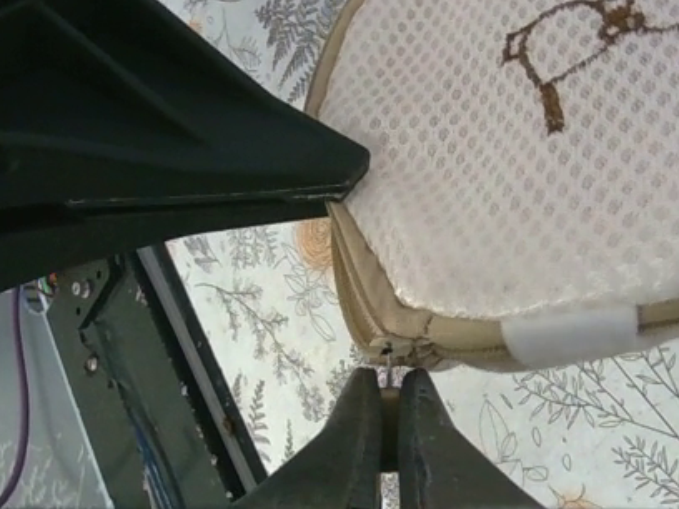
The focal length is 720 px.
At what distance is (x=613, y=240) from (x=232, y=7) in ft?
1.15

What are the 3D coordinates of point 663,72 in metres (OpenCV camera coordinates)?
(0.064, -0.036, 0.140)

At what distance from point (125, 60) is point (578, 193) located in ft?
0.36

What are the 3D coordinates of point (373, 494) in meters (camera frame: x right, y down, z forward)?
(0.004, 0.028, 0.081)

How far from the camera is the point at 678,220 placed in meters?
0.13

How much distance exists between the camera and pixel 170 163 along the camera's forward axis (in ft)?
0.51

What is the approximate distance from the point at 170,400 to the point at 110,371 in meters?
0.07

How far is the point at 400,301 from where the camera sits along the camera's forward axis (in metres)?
0.14

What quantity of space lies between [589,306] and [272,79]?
305 mm

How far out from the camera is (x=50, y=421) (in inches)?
22.65

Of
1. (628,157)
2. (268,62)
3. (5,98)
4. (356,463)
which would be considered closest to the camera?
(356,463)

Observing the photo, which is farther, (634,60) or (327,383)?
(327,383)

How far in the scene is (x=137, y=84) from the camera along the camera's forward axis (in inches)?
6.49

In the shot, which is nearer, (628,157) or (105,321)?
(628,157)

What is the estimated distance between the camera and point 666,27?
0.471ft

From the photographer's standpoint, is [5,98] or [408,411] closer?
[408,411]

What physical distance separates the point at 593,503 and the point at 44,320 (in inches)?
18.47

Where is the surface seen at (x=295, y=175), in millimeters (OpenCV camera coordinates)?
(-10, -17, 164)

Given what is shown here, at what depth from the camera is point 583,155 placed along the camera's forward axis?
141 millimetres

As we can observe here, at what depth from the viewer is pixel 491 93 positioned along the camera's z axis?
16.0cm

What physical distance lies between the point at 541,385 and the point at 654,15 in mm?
163

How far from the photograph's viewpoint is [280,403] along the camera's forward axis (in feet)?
1.26

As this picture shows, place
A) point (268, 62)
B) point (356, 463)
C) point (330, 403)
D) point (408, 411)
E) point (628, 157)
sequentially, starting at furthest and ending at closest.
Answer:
point (268, 62) → point (330, 403) → point (628, 157) → point (408, 411) → point (356, 463)
